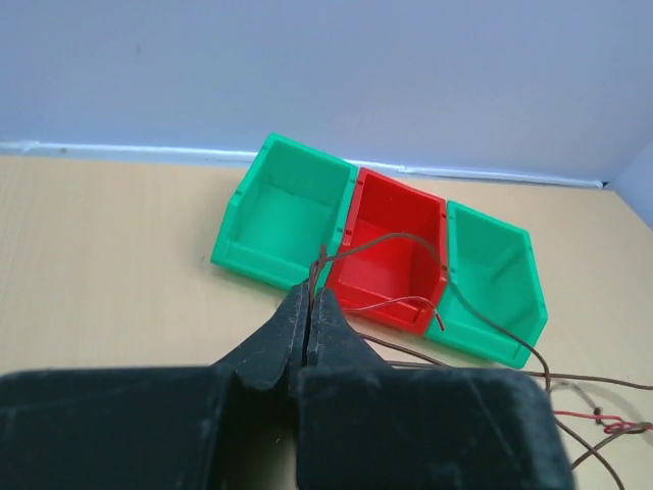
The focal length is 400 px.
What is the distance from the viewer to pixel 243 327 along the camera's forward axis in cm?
40.6

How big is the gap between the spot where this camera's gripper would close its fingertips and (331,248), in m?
0.264

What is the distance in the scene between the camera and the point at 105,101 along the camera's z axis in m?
0.478

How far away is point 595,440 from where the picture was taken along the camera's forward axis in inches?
17.41

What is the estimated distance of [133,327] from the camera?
373mm

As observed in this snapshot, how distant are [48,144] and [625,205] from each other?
105.1cm

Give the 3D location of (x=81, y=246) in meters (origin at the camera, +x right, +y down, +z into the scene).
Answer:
(-0.257, -0.004, 0.410)

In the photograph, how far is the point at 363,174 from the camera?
0.496 m

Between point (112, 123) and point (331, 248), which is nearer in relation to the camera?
point (331, 248)

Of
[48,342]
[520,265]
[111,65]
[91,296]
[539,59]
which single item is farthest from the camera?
[539,59]

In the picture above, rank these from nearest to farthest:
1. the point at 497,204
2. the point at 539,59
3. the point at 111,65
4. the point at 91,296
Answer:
the point at 91,296 → the point at 111,65 → the point at 539,59 → the point at 497,204

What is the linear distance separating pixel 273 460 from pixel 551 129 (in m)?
0.810

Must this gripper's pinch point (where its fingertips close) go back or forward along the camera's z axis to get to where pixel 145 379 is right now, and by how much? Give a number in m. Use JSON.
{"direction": "back", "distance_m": 0.115}

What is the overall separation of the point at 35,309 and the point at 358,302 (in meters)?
0.305

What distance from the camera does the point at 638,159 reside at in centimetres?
85.9

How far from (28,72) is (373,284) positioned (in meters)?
0.453

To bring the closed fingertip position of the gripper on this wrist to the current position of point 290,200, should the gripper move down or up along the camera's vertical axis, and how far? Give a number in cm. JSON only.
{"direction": "up", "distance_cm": 8.3}

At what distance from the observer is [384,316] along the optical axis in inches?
16.81

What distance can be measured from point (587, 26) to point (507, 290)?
39.4 cm

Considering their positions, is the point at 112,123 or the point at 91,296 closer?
the point at 91,296

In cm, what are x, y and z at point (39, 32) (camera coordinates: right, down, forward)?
(-29.7, -22.4, 40.5)

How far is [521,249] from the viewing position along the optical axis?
51.2cm

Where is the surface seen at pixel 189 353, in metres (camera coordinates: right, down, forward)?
(-0.131, 0.096, 0.373)

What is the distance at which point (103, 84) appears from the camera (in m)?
0.461

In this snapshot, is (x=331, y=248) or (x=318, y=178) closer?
(x=331, y=248)

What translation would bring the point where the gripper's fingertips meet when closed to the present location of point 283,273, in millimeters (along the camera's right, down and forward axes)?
(-42, 7, 267)

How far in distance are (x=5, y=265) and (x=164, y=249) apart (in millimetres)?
142
